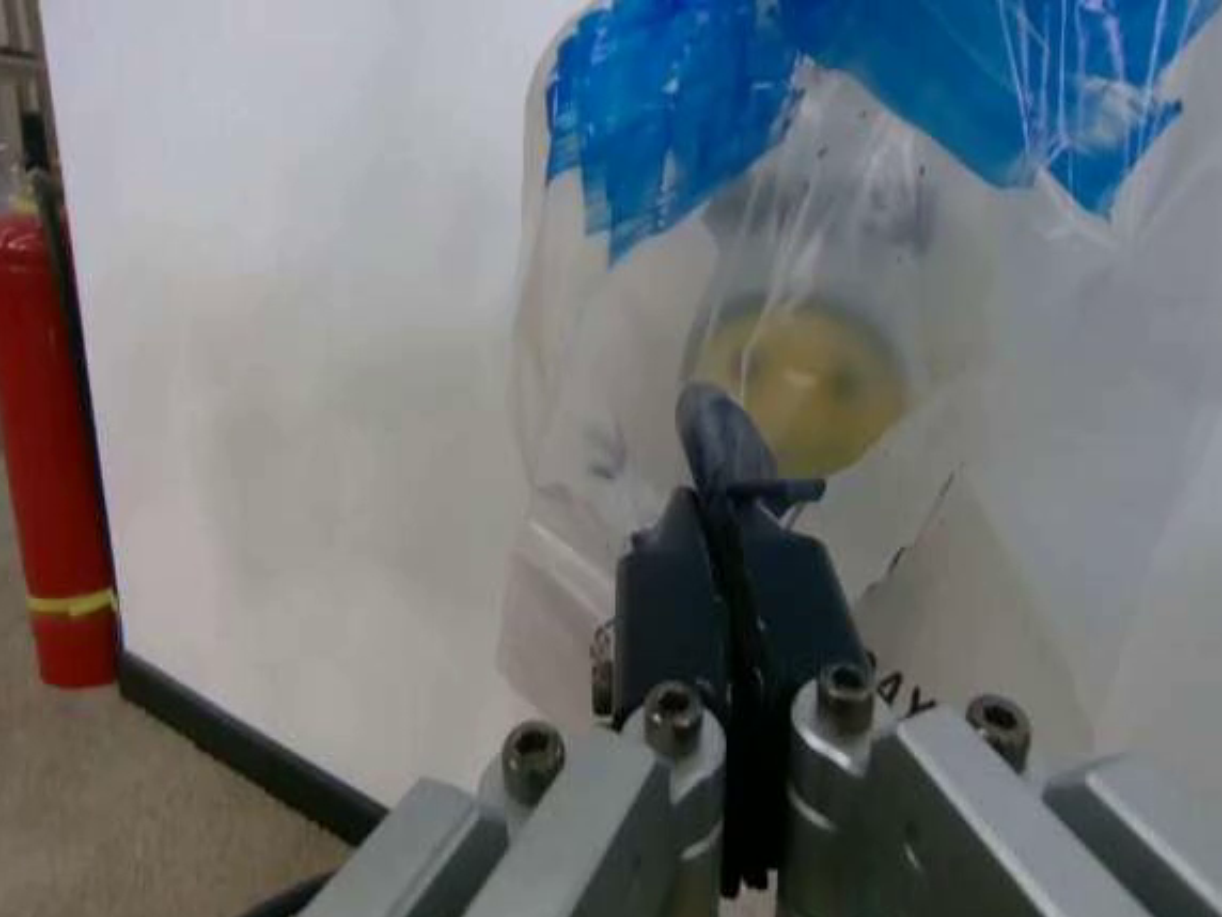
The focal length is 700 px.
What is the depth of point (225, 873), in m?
0.663
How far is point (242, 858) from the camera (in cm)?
68.1
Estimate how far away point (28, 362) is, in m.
0.772
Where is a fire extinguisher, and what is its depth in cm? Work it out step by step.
Pixel: (43, 428)
Endpoints: (6, 457), (90, 442)
Size in the image = √((90 − 6)² + (457 − 442)²) = 85 px
Real size ≈ 9.5 cm
Depth = focal length × real size ÷ size in the image = 700 × 9.5 ÷ 85 = 78.2 cm
